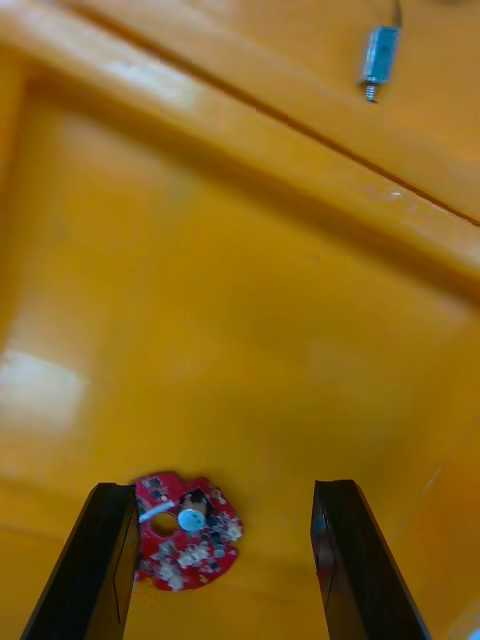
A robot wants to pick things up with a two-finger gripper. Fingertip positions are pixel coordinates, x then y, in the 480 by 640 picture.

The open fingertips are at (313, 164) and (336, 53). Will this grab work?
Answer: No

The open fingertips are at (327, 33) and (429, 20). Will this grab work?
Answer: No

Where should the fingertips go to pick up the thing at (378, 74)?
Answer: [[340, 56], [410, 63]]

